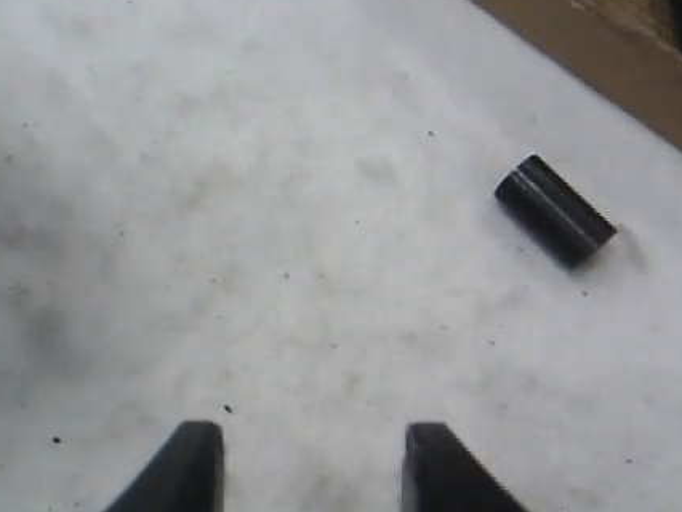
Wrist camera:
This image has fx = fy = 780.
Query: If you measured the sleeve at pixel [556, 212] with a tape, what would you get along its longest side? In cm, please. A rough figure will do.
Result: I'd guess 3 cm.
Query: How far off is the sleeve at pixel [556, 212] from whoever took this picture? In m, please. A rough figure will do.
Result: The depth is 0.23 m.
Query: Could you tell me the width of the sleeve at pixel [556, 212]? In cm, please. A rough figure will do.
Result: My estimate is 2 cm.
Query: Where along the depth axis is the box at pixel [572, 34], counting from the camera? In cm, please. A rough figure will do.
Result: About 24 cm from the camera.
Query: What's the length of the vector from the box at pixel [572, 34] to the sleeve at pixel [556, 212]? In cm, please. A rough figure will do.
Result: Estimated: 6 cm.
